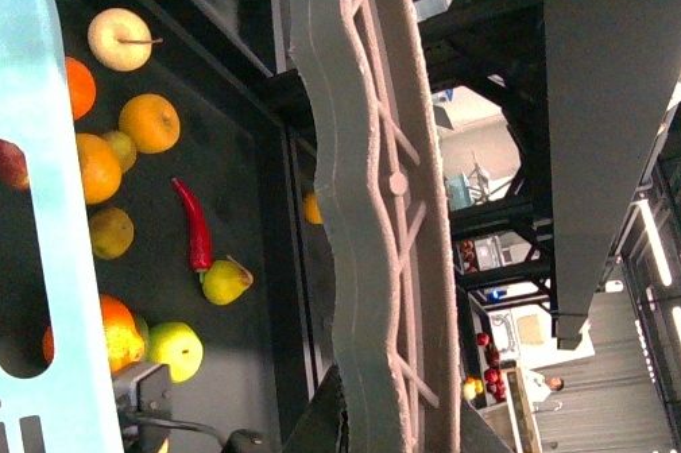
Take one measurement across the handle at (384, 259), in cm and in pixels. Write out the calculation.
Real span: about 1.6 cm
Opposite edges: (335, 264), (450, 253)
Span in the image = sqrt((450 - 335)^2 + (264 - 253)^2) = 116 px
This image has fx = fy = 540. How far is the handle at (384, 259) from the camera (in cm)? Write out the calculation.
Depth = focal length * real span / span in the image = 540 * 1.6 / 116 = 7.4 cm
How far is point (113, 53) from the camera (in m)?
0.706
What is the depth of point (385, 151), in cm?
7.2
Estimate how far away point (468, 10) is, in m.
0.918
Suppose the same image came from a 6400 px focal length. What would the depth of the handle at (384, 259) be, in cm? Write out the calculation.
Depth = focal length * real span / span in the image = 6400 * 1.6 / 116 = 88.3 cm
